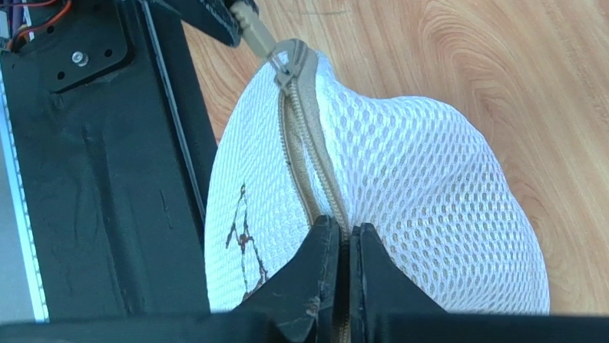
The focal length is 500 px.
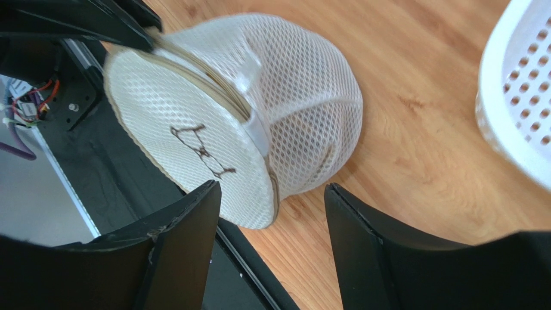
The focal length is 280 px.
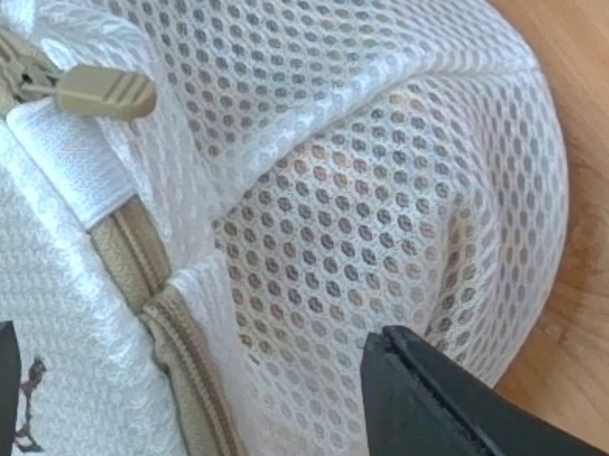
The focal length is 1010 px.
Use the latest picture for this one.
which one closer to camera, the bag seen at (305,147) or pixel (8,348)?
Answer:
When the bag seen at (305,147) and pixel (8,348) are compared by distance to the camera, the closer is pixel (8,348).
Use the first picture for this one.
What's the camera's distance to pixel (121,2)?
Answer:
Relative to the camera, pixel (121,2) sits at a depth of 0.383 m.
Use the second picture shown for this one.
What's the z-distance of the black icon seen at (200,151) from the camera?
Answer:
Along the camera's viewing axis, the black icon seen at (200,151) is 0.191 m out.
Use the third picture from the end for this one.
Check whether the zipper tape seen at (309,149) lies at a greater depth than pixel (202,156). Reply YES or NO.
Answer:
NO
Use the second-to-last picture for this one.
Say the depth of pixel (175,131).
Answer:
The distance between the lens and pixel (175,131) is 0.190 m.
